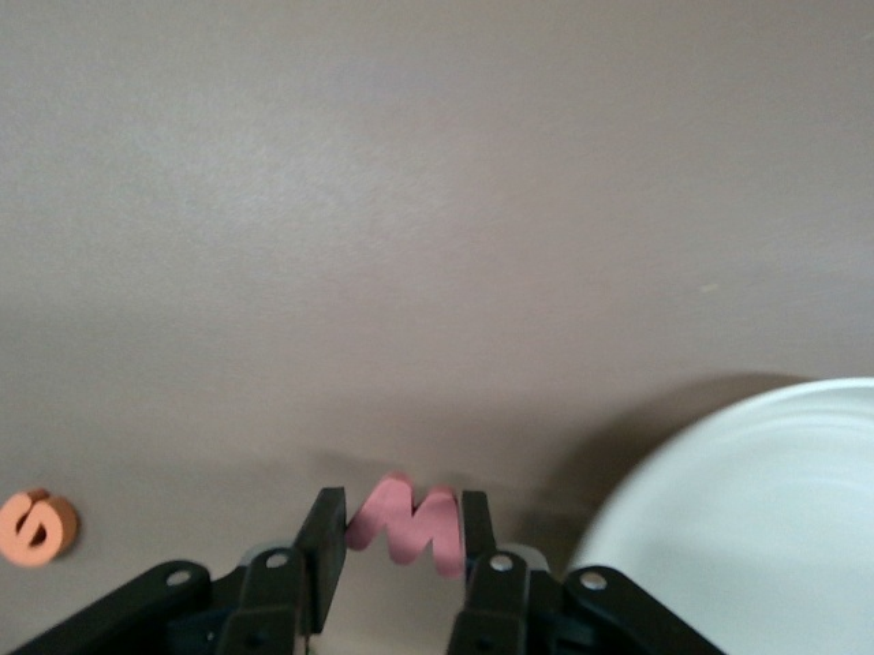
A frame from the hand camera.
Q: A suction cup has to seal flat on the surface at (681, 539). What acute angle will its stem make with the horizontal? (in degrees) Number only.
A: 83
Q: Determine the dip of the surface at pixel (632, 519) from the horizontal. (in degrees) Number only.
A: 38
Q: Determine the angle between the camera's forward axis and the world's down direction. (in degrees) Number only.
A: 2
